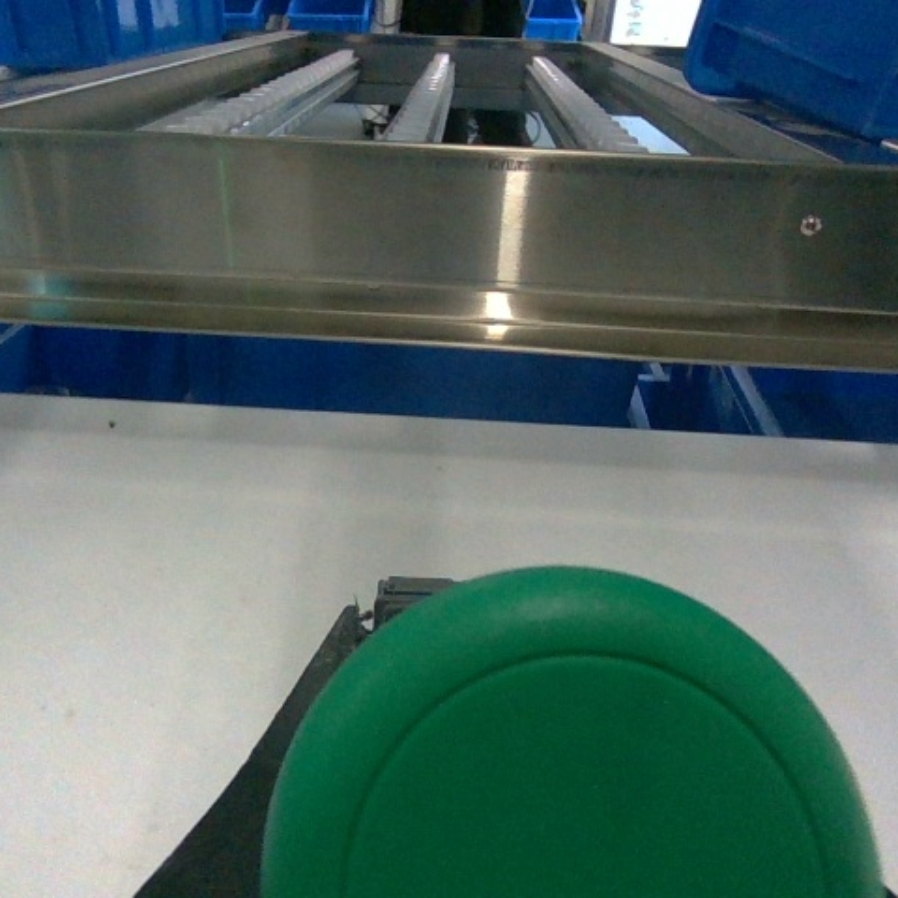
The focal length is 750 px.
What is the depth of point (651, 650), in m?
0.064
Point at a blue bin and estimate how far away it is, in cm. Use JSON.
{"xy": [844, 58], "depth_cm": 40.6}
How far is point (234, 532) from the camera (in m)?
0.401
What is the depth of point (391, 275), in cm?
37.5
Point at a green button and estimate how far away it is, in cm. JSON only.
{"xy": [571, 749], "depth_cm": 6.3}
